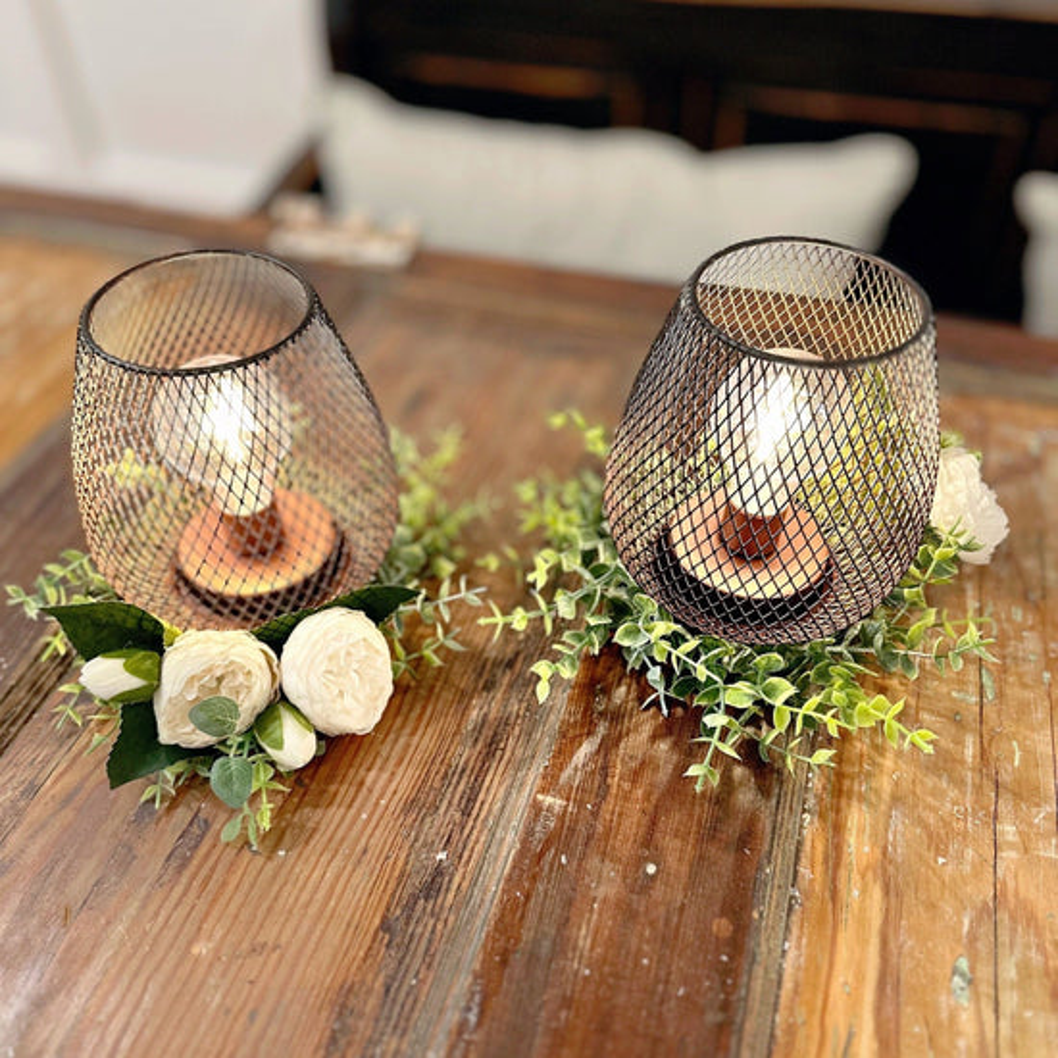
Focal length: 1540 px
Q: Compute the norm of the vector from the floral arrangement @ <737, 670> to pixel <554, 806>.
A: They're about 11.9 centimetres apart.
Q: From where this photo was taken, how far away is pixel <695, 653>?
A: The camera is 80.5 centimetres from pixel <695, 653>.
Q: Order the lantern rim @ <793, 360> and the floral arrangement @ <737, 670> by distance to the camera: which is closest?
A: The lantern rim sits closer.
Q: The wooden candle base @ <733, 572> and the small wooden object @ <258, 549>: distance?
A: approx 24.8 centimetres
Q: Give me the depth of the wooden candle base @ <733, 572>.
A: About 76.2 centimetres from the camera.
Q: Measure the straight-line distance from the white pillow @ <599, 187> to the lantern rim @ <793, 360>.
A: It comes to 71.1 centimetres.
